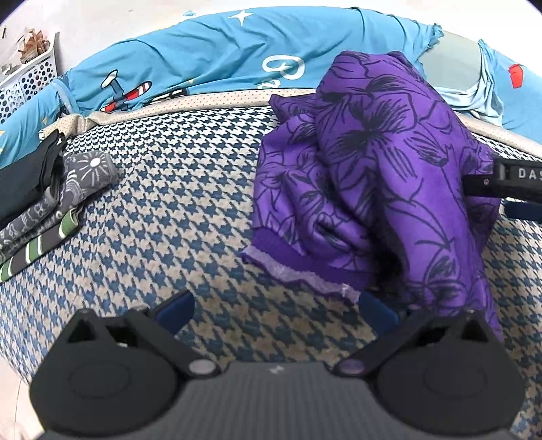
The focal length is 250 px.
[request] Could you check which is nearer to the camera, the houndstooth bed cover at <169, 210> or the point at <149, 51>?
A: the point at <149, 51> B: the houndstooth bed cover at <169, 210>
[reply] B
[request] I'd like the distance from the camera to the blue plane-print sheet at <203, 61>.
A: 373 millimeters B: 192 millimeters
[reply] A
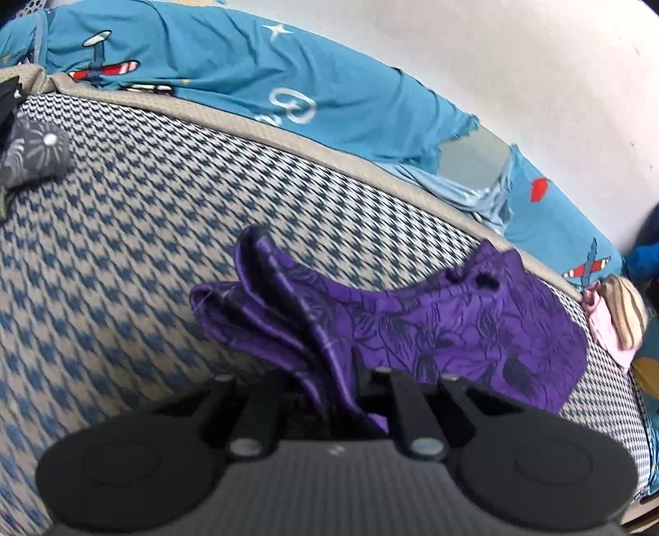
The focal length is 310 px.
[request] Could you check which is nearer to the camera, the houndstooth bed cover at <123, 230> or the white wall at <494, 62>?
A: the white wall B: the houndstooth bed cover
[reply] B
[request] I'd like the distance from the camera to the point at <331, 19>.
A: 242 millimeters B: 377 millimeters
[reply] B
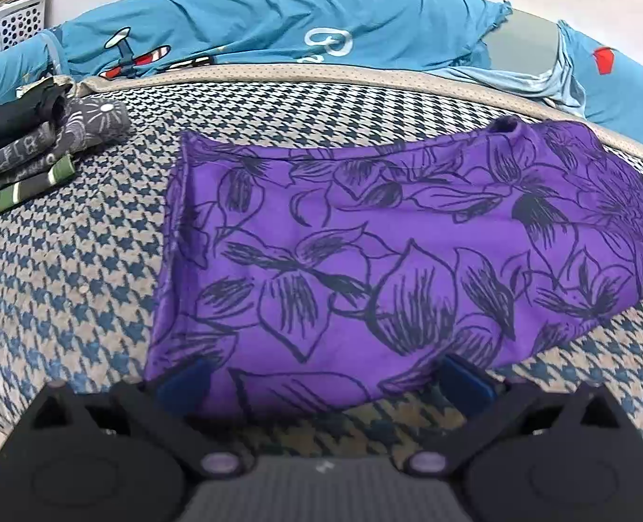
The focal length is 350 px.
[request] Could you check which is nearer to the camera, the point at <152, 22> or the point at <68, 283>?
A: the point at <68, 283> B: the point at <152, 22>
[reply] A
[request] I'd like the distance from the camera to the point at <113, 49>.
A: 1997 millimeters B: 505 millimeters C: 1004 millimeters D: 3971 millimeters
[reply] B
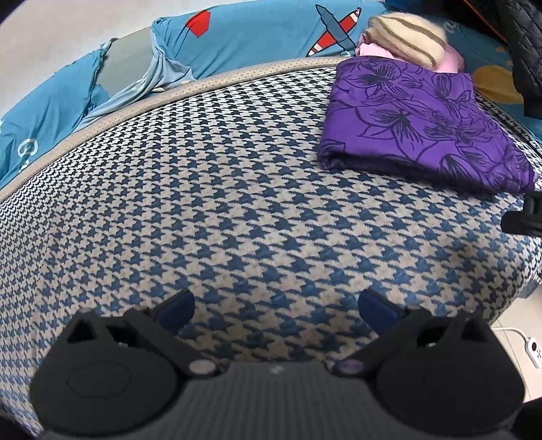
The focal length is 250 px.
[request] Could you check which is nearer to the camera, the point at <288, 331> or the point at <408, 176>?
A: the point at <408, 176> B: the point at <288, 331>
[reply] B
[request] I'd like the distance from the camera to the blue-and-cream houndstooth bed cover at <236, 220>.
A: 236 millimeters B: 438 millimeters
[reply] A
